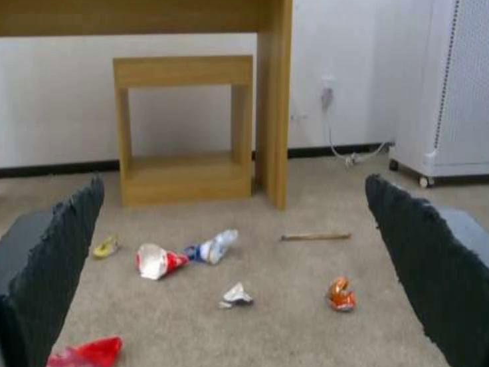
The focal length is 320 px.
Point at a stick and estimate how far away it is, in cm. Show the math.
Location: (310, 237)
Opposite edges: (281, 238), (351, 235)
Size in the image = sqrt((351 - 281)**2 + (238 - 235)**2) = 70 px
Real size ~ 25.9 cm
Distance from the camera = focal length * real size / size in the image = 320 * 25.9 / 70 = 118.4 cm
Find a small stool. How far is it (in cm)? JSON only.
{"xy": [217, 175], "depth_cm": 149.3}
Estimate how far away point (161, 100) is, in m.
1.80
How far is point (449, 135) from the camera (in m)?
1.48
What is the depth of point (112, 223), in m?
1.28
